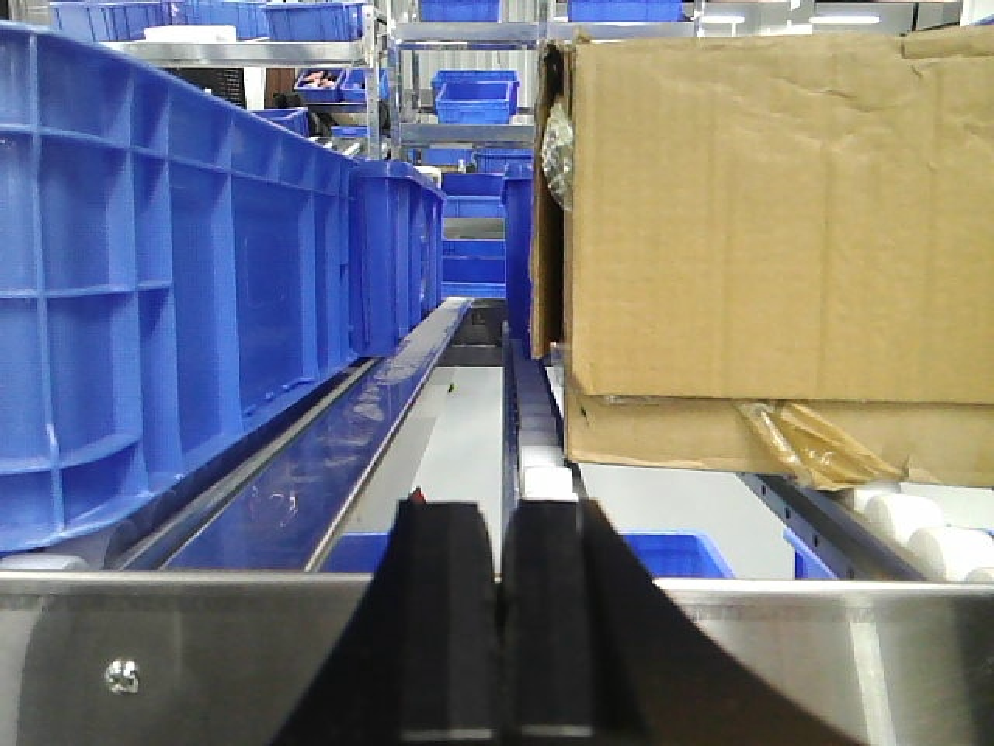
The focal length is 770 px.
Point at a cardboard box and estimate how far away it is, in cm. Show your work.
Position in the image: (760, 233)
Opposite edges: (762, 38), (762, 471)
Apparent size = 471 − 38 = 433 px
Actual size ≈ 18.5 cm
Distance from the camera = focal length × actual size ÷ apparent size = 770 × 18.5 ÷ 433 = 32.9 cm
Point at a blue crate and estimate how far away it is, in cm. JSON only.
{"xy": [171, 264], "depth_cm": 29.8}
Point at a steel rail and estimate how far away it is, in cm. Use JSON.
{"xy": [156, 655], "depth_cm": 21.4}
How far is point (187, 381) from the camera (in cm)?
32.3
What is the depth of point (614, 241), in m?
0.34
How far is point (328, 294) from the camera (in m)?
0.55
